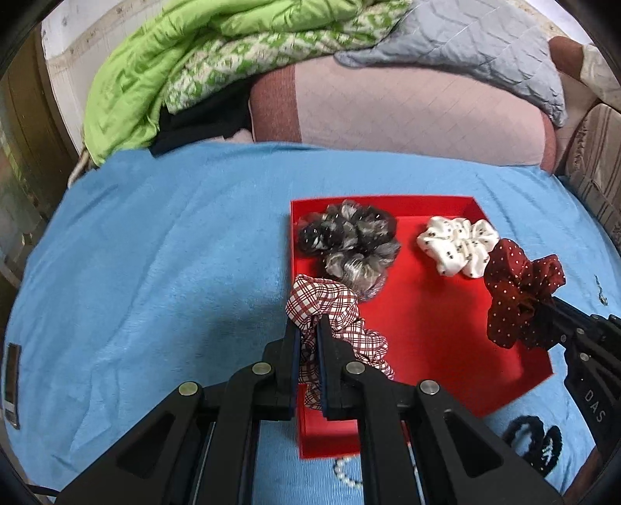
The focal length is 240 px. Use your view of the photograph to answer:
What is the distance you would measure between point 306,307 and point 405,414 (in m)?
0.065

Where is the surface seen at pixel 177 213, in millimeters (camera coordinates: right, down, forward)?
(-187, -65, 298)

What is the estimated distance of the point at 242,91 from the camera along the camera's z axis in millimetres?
383

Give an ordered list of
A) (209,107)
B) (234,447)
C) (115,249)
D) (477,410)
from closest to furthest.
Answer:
1. (234,447)
2. (477,410)
3. (115,249)
4. (209,107)

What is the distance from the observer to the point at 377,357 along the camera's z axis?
0.391 ft

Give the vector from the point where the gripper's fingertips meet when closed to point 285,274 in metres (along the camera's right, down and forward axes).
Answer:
(-0.023, -0.020, 0.103)

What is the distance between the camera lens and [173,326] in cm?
19.9

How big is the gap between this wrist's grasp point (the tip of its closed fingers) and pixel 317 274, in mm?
102

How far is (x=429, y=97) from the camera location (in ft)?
1.098

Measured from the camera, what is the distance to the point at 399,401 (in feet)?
0.200

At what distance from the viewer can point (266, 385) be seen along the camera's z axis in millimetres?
70

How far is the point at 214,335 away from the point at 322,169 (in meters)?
0.289

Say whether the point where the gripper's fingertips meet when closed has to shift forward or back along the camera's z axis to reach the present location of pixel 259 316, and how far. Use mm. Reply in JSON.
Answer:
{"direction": "forward", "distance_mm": 77}

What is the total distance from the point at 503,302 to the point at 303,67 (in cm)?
46.1

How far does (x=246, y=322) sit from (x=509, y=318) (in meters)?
0.204

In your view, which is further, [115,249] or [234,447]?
[115,249]

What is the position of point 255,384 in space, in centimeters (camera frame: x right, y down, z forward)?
(-1.7, 3.9, 6.6)

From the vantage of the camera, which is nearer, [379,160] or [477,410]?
[477,410]

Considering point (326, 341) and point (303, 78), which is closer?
point (326, 341)

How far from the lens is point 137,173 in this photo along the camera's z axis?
1.190 feet

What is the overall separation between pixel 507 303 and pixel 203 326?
0.791ft

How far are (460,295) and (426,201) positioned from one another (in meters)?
0.117

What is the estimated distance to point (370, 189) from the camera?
31.9cm

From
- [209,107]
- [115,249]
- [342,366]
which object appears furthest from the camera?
[209,107]

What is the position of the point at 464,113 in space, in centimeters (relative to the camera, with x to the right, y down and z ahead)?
(31.2, -29.4, 33.8)

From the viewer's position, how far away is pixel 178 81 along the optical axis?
34.7 centimetres

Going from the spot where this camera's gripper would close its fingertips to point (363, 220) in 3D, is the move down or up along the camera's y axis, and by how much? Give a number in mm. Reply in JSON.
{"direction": "up", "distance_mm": 71}
